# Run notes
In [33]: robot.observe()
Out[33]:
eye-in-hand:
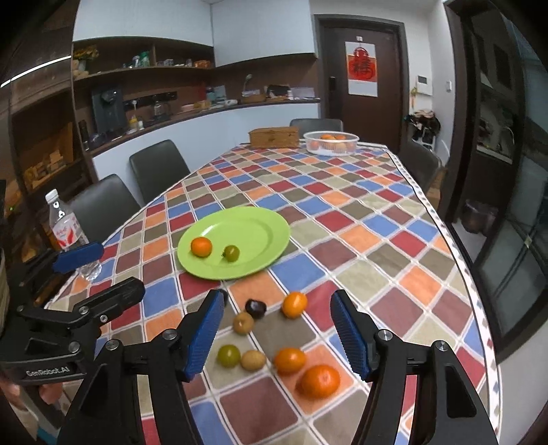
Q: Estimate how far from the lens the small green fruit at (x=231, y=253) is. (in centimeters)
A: 34.9 centimetres
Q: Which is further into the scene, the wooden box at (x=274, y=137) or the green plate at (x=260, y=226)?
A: the wooden box
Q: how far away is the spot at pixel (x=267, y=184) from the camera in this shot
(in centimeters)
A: 63.1 centimetres
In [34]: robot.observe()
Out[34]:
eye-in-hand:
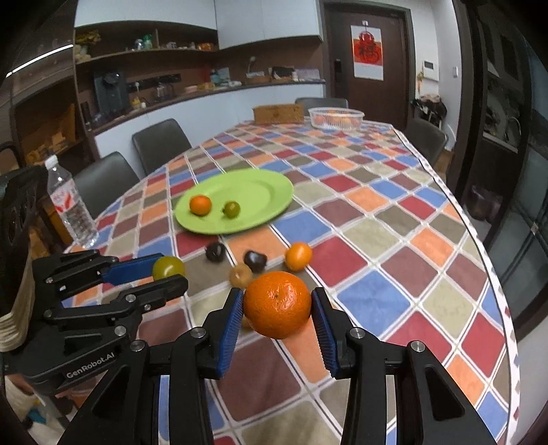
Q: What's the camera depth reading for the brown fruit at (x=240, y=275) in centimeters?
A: 22.5 centimetres
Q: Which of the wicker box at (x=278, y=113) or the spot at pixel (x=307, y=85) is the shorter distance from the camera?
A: the wicker box at (x=278, y=113)
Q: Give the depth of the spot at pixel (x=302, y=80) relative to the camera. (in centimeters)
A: 167.8 centimetres
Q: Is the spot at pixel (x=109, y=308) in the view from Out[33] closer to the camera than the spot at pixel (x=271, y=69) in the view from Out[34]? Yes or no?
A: yes
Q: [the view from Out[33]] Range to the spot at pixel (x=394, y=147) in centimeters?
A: 206.5 centimetres
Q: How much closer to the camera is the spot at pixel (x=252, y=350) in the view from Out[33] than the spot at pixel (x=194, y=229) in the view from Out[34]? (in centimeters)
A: 8.8 centimetres
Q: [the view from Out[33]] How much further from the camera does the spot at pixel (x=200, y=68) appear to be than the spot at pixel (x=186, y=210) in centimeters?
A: 97.0 centimetres
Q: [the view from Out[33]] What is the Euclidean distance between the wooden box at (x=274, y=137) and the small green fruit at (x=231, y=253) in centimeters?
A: 83.1 centimetres
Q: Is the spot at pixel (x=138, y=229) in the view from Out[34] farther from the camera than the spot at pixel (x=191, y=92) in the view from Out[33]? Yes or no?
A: no
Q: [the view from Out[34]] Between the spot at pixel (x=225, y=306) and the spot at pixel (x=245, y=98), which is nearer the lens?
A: the spot at pixel (x=225, y=306)
